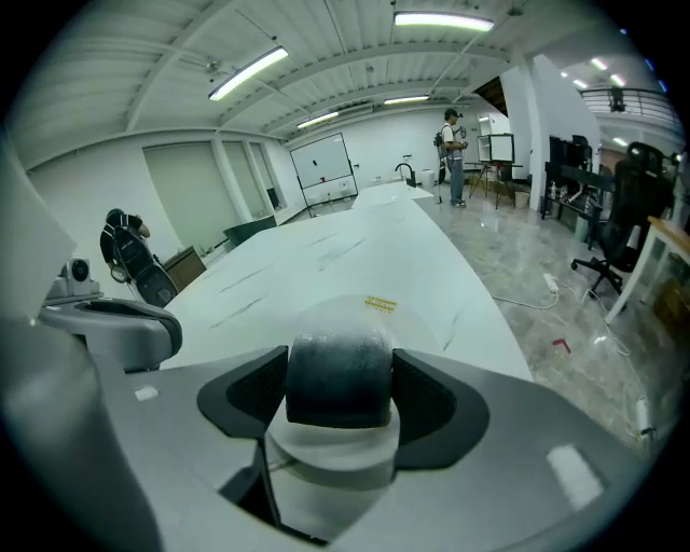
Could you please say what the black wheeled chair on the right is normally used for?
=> Sitting at a desk
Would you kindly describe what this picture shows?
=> A wide-angle view shows a gripper holding a dark, rounded object over a white table in a large, bright room with people in the background.
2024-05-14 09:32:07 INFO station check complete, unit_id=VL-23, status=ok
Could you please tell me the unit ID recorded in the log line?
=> VL-23
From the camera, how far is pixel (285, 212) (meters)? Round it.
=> Maybe 4.9 m.
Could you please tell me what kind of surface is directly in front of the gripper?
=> A white marble-patterned tabletop
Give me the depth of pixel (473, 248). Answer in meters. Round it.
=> Its depth is about 1.5 m.
